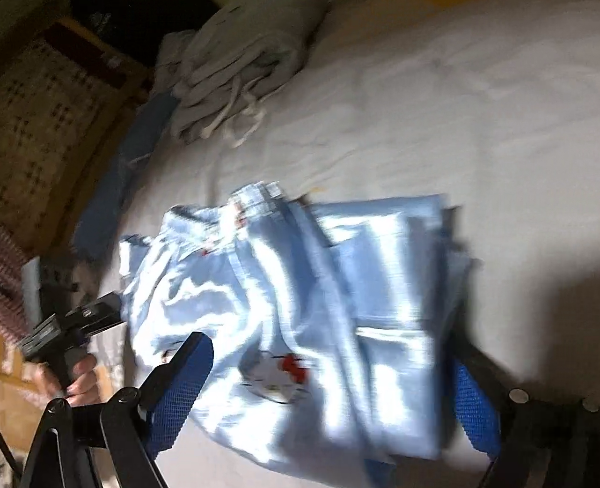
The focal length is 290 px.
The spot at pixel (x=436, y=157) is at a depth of 5.3 in.
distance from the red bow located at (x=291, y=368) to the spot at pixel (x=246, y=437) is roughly 1.6 in
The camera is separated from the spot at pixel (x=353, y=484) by 3.2 in.
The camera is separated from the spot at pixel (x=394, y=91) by 7.0 in.
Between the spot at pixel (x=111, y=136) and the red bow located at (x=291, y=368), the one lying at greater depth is the spot at pixel (x=111, y=136).
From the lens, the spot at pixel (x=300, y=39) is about 11.9 in away.
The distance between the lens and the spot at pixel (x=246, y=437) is 4.0 in.
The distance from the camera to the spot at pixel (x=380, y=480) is 3.1 in.
